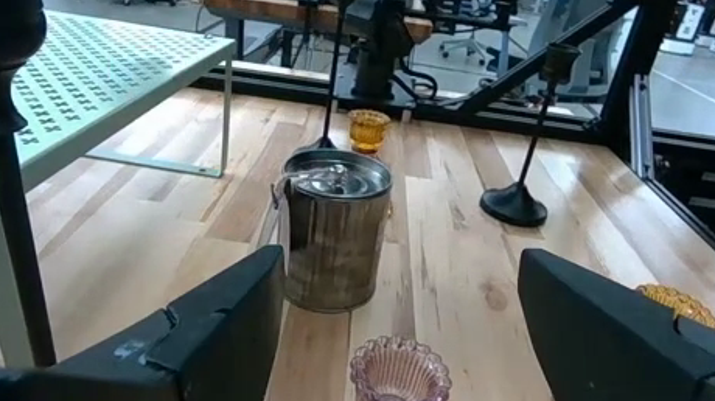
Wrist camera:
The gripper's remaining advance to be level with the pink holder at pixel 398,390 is 0.067 m.
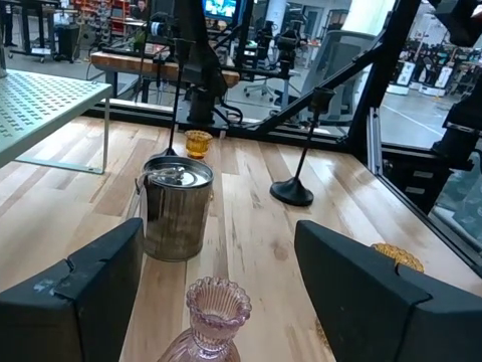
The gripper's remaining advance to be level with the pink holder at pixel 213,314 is 0.067 m.
